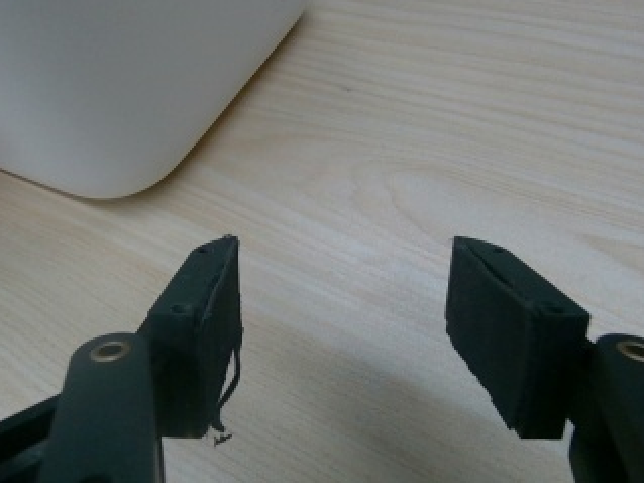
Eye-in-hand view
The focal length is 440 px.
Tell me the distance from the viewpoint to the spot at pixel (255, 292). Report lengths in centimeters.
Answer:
14.9 cm
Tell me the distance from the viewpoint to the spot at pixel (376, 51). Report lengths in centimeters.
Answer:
21.2 cm
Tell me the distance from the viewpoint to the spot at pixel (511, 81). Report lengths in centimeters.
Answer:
19.2 cm
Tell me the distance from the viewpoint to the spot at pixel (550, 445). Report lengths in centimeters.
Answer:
11.6 cm
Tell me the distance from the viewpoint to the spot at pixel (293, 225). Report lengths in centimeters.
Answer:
16.3 cm
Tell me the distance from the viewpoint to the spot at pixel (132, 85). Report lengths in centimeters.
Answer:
13.8 cm
